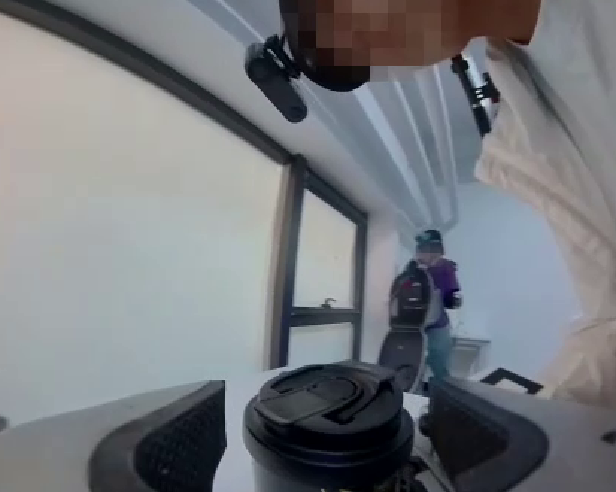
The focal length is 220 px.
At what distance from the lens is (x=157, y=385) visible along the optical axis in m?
0.695

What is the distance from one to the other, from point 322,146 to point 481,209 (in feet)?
6.253

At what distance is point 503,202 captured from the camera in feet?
6.309

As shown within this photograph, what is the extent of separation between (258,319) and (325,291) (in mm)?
627

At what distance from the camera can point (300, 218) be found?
52.28 inches

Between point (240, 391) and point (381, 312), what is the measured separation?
1.720 m

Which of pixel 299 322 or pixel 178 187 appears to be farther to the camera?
pixel 299 322

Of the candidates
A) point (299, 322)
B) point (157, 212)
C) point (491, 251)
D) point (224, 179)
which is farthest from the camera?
point (491, 251)

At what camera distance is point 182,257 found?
0.860 meters

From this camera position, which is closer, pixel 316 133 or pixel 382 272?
pixel 316 133

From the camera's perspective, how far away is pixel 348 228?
1944mm

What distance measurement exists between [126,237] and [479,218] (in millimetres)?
2822

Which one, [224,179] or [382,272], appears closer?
[224,179]

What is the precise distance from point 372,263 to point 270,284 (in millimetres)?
1189

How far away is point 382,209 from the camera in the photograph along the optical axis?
6.956 feet

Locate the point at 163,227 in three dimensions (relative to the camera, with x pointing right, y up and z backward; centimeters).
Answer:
(-55.4, 8.0, -80.6)

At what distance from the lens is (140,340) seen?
0.686 metres

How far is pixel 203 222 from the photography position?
3.097ft

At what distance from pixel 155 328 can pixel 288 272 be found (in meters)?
0.684

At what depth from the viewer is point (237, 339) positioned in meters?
1.017

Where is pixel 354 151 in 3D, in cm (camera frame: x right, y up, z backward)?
(28.3, 60.8, -137.7)

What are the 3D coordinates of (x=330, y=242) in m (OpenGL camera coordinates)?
(0.169, 0.030, -1.708)

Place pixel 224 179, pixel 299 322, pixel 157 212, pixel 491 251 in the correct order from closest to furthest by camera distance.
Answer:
pixel 157 212
pixel 224 179
pixel 299 322
pixel 491 251
